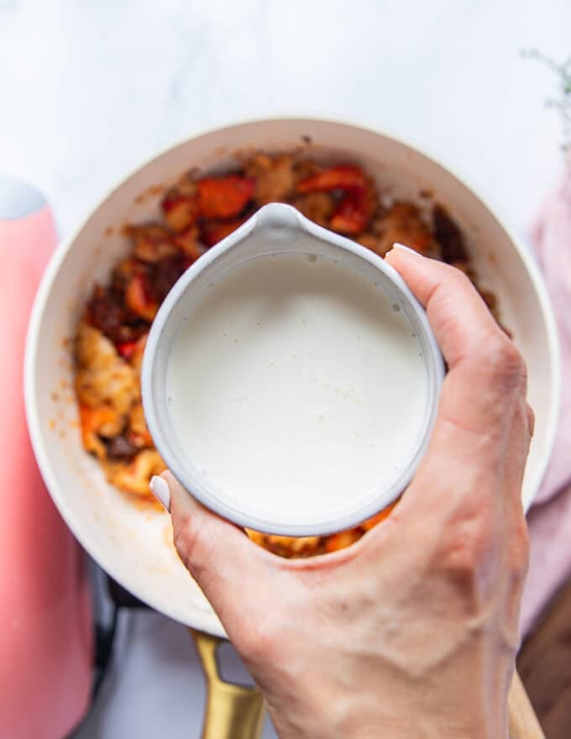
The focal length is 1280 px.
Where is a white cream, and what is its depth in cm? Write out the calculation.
Pixel: (295, 385)
Endpoints: (200, 302), (396, 471)
Apparent size = sqrt((396 - 200)^2 + (471 - 302)^2) = 259 px
True size: about 7.7 cm
Depth = focal length * true size / apparent size = 1280 * 7.7 / 259 = 38.1 cm
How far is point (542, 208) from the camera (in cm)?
50.2
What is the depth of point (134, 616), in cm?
51.4
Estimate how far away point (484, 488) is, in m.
0.346
